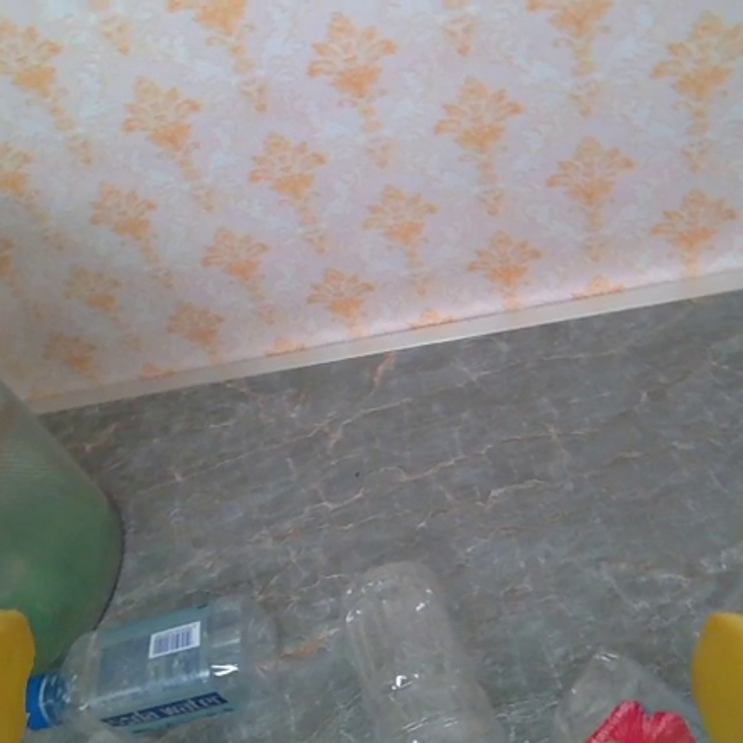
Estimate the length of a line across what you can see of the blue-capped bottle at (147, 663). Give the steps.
Physical size ≈ 6.1 cm
Endpoints: (137, 623), (164, 725)
Apparent size = sqrt((164 - 137)^2 + (725 - 623)^2) = 106 px
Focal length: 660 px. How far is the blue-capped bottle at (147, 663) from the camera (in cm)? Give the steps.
Depth = focal length * physical size / apparent size = 660 * 6.1 / 106 = 38.0 cm
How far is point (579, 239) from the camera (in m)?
0.519
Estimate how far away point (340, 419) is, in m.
0.531
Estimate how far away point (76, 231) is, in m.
0.542
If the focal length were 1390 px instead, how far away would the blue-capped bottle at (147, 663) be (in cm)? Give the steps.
Depth = focal length * physical size / apparent size = 1390 * 6.1 / 106 = 80.0 cm
